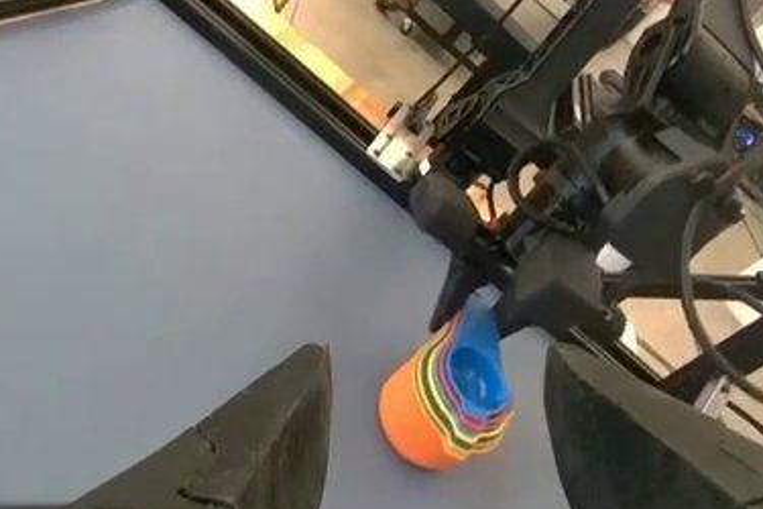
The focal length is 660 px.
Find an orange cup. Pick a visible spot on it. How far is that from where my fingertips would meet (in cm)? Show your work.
Where the fingertips would meet: at (441, 372), depth ≈ 11.0 cm
Orange cup: at (418, 442), depth ≈ 45.6 cm
Ahead = object depth - fingertip depth = 45.6 - 11.0 = 34.6 cm
Right of the fingertips ≈ 1.6 cm
Down from the fingertips ≈ 10.9 cm
Distance = √(ahead² + right² + down²) = √(34.6² + 1.6² + 10.9²) = 36.3 cm
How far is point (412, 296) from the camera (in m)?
0.61
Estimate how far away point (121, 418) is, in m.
0.36
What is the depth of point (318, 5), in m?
3.31
